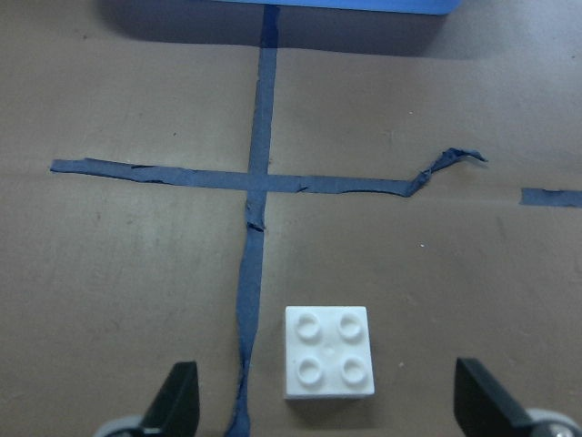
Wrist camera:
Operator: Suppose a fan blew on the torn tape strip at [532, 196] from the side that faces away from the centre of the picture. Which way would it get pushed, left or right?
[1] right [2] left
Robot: 2
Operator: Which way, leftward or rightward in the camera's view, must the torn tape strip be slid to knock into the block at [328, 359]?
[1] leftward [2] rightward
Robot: 1
